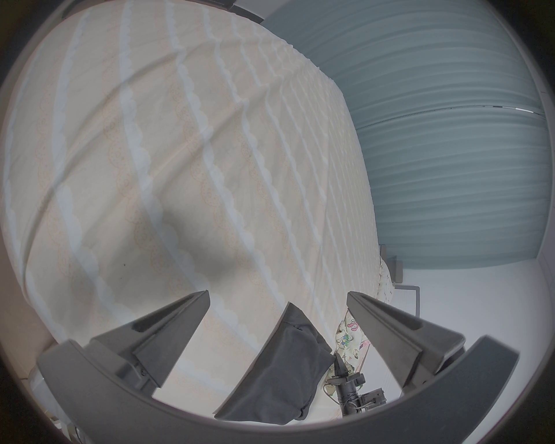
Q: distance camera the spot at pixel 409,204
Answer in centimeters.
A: 116.7 centimetres
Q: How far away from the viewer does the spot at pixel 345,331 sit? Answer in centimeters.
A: 42.7 centimetres
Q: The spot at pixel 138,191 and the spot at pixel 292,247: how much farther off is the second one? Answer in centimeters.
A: 15.1 centimetres
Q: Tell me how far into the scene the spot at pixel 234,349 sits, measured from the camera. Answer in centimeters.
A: 15.2 centimetres
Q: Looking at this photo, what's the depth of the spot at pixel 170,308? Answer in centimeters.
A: 6.3 centimetres
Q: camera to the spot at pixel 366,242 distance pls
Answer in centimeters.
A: 76.7 centimetres
